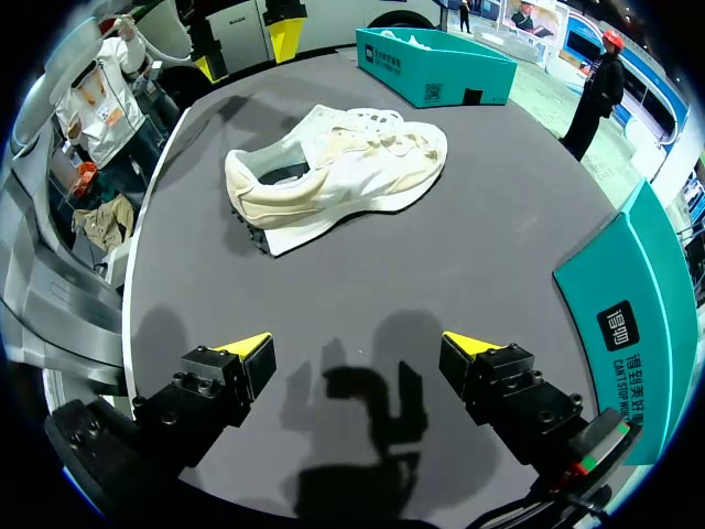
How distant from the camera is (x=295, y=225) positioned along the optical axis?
0.826ft

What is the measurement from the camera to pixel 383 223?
0.911 ft

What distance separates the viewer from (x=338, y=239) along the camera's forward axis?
0.890 ft

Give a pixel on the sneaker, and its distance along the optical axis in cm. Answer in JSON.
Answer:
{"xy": [342, 177], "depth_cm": 22.0}

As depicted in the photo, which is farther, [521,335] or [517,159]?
[517,159]

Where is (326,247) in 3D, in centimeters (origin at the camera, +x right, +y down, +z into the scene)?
(-3.5, -0.7, 26.7)

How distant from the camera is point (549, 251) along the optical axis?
9.59 inches

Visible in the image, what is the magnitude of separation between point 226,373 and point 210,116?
2.445 ft

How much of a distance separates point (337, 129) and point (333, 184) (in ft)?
0.18

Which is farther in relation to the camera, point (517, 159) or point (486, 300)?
point (517, 159)

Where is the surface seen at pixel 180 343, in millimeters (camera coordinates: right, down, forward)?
(-224, 114, 217)

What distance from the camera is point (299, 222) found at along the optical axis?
25.0 cm

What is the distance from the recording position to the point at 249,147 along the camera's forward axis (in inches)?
15.07

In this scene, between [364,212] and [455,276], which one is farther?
[364,212]

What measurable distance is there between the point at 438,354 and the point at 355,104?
19.11 inches

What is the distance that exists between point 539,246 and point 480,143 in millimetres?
218

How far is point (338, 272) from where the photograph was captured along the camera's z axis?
0.825ft

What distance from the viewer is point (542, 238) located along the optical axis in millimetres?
254
